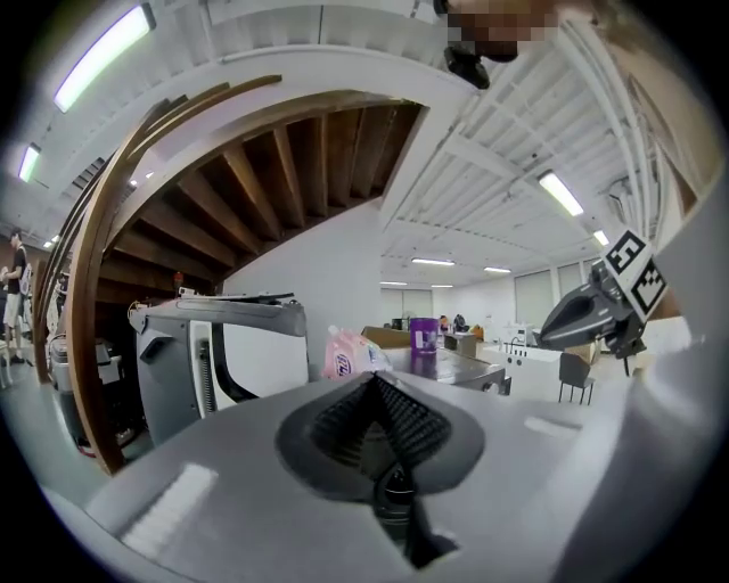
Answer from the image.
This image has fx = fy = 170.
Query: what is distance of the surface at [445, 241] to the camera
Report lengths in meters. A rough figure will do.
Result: 3.5 m
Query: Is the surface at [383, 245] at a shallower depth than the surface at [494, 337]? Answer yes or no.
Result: yes
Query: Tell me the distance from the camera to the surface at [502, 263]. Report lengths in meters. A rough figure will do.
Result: 4.4 m
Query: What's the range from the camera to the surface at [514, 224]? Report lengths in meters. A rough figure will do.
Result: 2.4 m
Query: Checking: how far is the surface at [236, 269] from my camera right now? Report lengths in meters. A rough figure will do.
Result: 1.5 m
